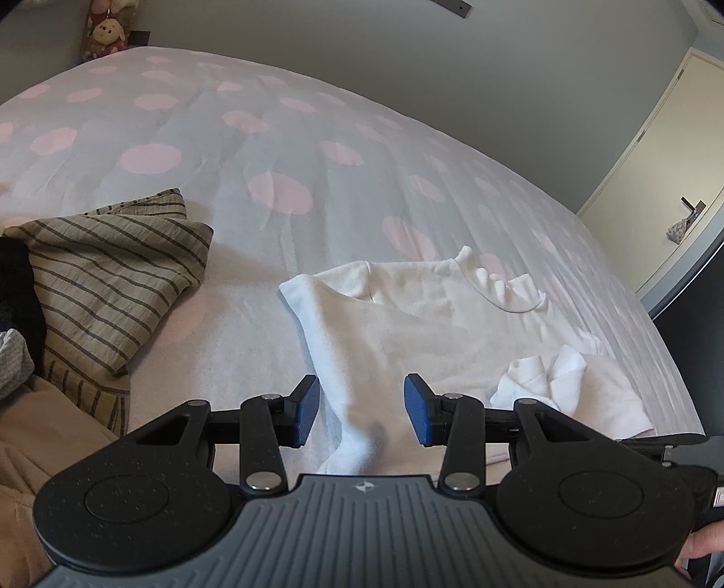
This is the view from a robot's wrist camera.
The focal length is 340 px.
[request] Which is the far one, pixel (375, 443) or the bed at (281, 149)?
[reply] The bed at (281, 149)
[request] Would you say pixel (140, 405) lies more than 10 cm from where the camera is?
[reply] Yep
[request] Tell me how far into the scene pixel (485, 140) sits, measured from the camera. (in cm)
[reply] 166.4 cm
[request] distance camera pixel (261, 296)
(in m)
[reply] 0.235 m
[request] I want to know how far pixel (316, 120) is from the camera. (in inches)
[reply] 20.5 in
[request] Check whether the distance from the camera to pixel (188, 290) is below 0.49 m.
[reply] Yep
